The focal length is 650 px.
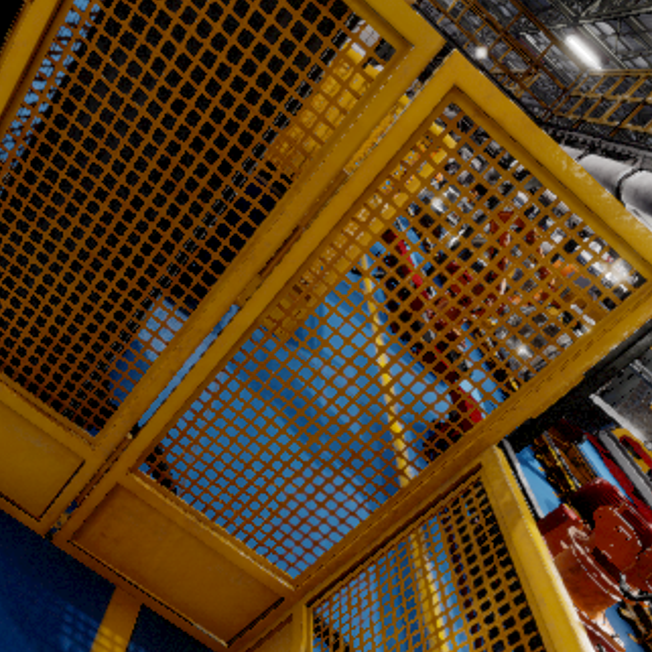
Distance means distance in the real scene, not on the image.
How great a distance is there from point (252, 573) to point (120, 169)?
5.29ft

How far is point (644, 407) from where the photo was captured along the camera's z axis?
1205 centimetres

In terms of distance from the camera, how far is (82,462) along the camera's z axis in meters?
2.38

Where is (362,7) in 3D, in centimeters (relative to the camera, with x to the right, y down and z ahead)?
(7, -82, 191)

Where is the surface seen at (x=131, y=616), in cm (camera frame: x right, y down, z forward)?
(-82, 122, 249)

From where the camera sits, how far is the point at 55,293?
2.16m

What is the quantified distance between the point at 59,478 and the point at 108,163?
1.23 meters

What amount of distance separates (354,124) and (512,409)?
1050 mm

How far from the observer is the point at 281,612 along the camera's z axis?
8.51 ft

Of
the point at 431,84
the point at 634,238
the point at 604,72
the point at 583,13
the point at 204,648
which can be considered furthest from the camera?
the point at 583,13

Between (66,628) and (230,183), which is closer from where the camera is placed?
(230,183)

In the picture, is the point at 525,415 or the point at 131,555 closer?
the point at 525,415

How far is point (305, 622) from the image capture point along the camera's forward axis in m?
2.45

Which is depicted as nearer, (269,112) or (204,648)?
(269,112)

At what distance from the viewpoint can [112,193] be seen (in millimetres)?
2055

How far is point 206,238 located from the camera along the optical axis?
6.91ft

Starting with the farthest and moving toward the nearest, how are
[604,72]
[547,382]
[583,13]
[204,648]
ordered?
[583,13] → [604,72] → [204,648] → [547,382]

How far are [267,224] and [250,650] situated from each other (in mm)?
1787

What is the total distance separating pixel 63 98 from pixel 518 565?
1.89m

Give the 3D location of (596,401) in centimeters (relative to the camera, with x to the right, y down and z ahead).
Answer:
(401, 126, 1087)

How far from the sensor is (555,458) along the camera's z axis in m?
10.2

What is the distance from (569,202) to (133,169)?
50.6 inches

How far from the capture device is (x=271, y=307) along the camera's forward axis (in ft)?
7.16
